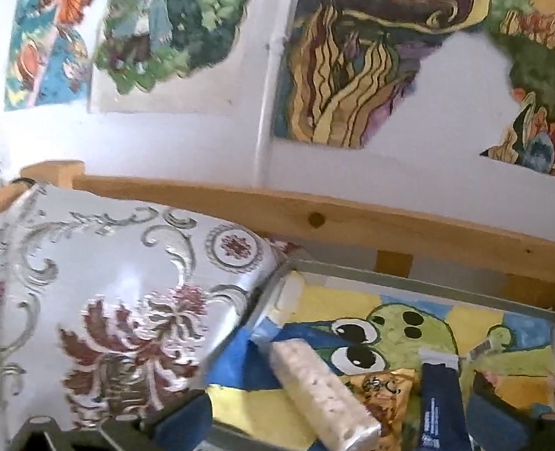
**How far does the camera sit from the white bar near (323, 397)?**
29.3 cm.

**Could you check if the patterned cloth near (68, 311) is closer to the camera than 60 cm?**
Yes.

**From the camera, how far is the gold packet near (388, 402)?**
31.1 cm.

**Range to the dark blue packet near (441, 416)?**
27.1 cm.

